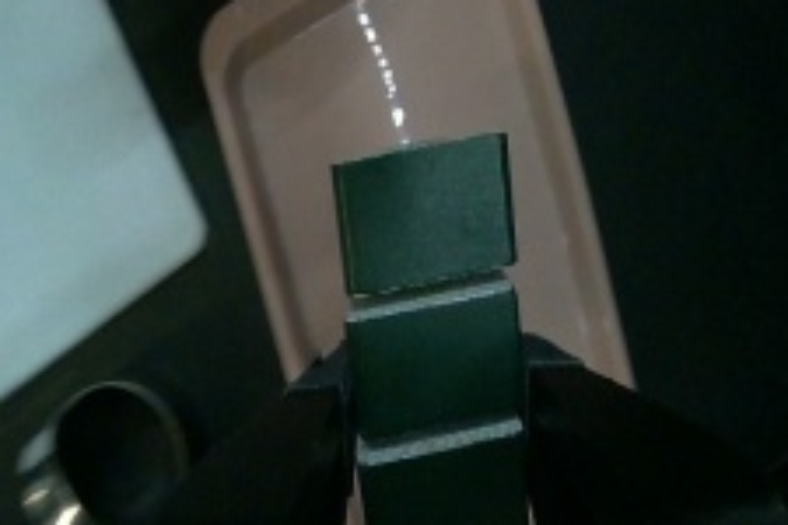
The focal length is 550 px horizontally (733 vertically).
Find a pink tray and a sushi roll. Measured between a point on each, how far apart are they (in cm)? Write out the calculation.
Pink tray: pixel (334, 29), depth ~ 24.9 cm
Sushi roll: pixel (429, 225), depth ~ 9.7 cm
Gap in the image plane ~ 8.9 cm
Depth gap = 24.9 - 9.7 = 15.2 cm
Distance = sqrt(gap in the image plane**2 + depth gap**2) = sqrt(8.9**2 + 15.2**2) = 17.6 cm
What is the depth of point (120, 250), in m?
0.24
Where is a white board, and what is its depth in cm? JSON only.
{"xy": [26, 99], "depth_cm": 23.3}
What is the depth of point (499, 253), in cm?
9.7
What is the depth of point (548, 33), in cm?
26.2
